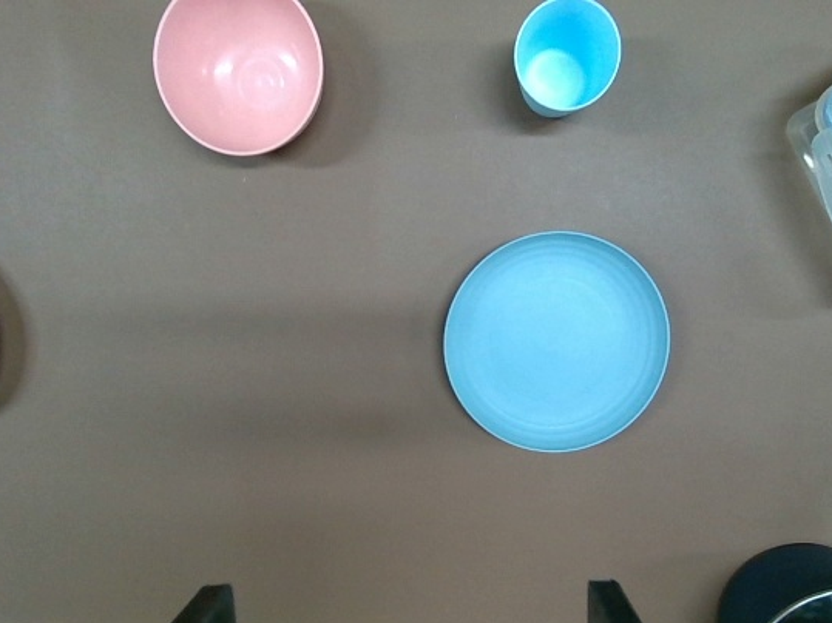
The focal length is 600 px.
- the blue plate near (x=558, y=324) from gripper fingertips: 0.415 m
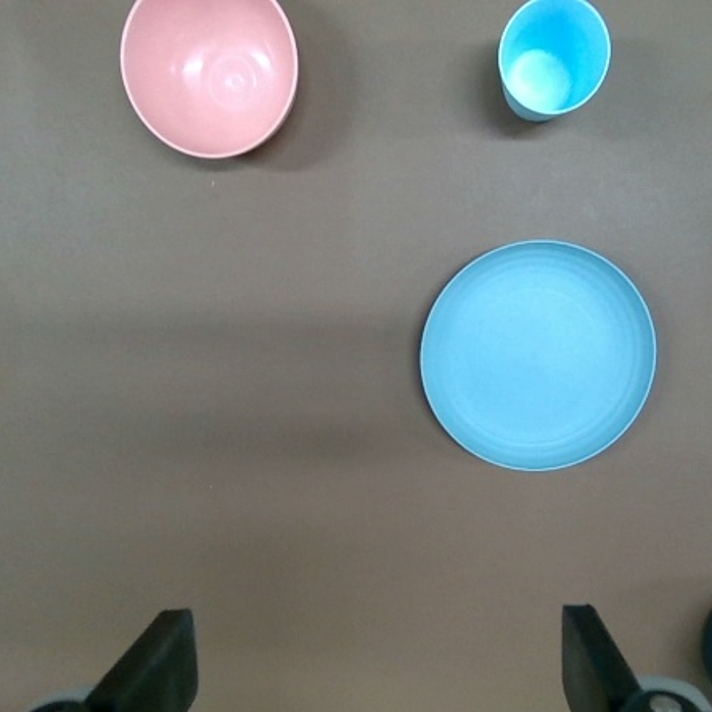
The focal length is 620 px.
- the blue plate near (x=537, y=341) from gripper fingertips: 0.415 m
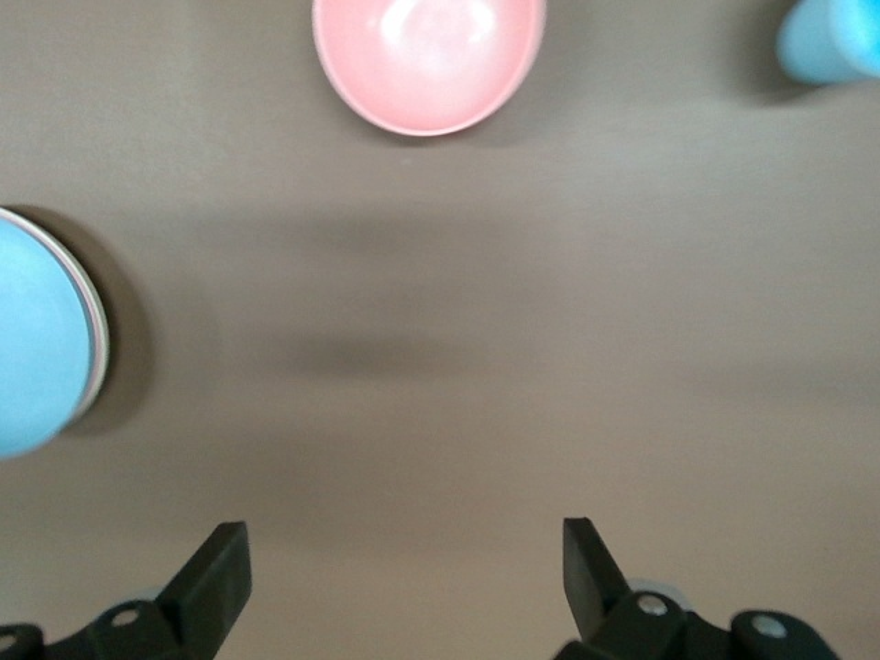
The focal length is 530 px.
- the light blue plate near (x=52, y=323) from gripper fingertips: 0.408 m
